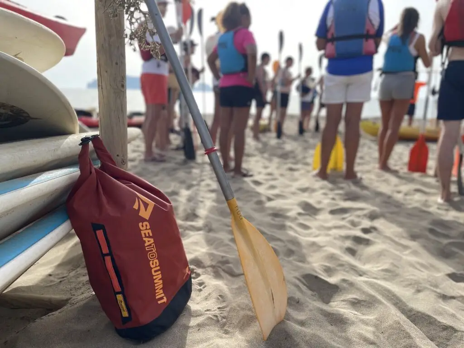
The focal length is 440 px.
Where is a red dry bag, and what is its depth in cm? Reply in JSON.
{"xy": [129, 246], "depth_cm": 129.7}
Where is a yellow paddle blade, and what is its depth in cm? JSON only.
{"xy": [259, 272], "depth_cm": 140.4}
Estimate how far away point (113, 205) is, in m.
1.295
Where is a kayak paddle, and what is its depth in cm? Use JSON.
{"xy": [202, 54], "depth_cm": 370.1}
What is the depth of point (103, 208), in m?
1.284
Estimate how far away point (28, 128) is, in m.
1.409
